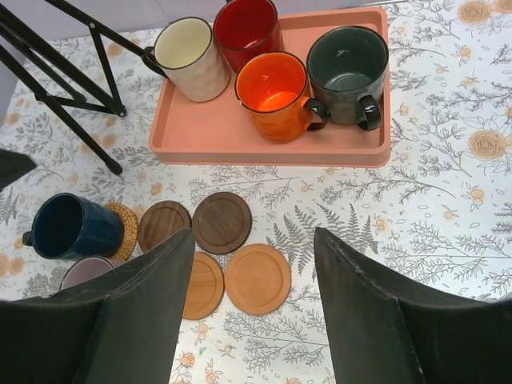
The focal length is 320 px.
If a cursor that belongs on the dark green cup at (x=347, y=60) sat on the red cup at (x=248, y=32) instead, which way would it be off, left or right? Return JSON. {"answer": "left"}
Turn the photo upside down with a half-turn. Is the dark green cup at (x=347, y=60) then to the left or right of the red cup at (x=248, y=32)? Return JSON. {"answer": "left"}
